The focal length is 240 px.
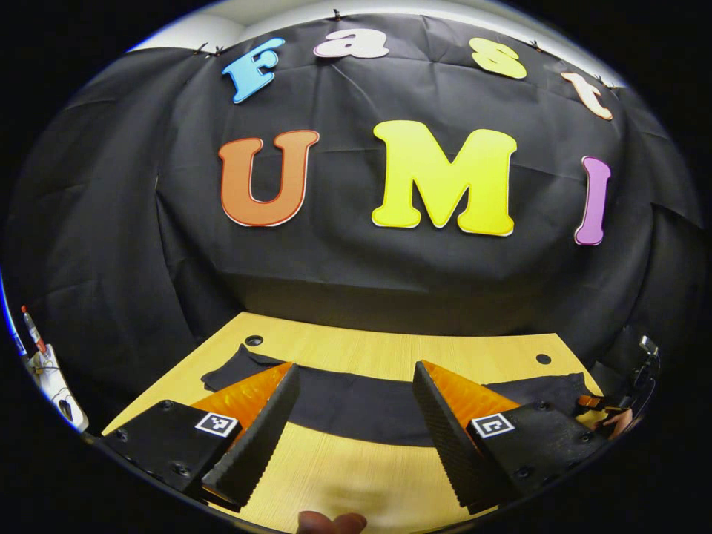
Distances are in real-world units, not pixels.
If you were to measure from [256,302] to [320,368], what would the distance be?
1.122ft

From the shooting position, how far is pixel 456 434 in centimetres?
6.2

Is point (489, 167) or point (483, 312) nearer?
point (489, 167)

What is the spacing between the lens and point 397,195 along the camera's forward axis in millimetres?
512

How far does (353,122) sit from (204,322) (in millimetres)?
903

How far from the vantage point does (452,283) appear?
0.550 meters

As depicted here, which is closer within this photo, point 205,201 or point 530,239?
point 530,239

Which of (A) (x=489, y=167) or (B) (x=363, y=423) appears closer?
(B) (x=363, y=423)

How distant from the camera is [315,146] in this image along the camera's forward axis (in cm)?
52.4

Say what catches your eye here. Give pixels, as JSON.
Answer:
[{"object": "wooden table", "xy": [350, 482]}]

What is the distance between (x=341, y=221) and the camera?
561mm

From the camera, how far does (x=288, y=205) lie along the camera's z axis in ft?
1.894

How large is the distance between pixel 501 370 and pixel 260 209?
0.794 meters

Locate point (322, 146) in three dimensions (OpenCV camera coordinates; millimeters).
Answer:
(-86, -343, 521)

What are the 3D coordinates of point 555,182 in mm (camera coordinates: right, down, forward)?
(505, -249, 406)

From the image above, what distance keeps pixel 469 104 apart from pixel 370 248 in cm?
49.6

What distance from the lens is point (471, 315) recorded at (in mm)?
587

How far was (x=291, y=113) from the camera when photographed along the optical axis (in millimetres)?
506
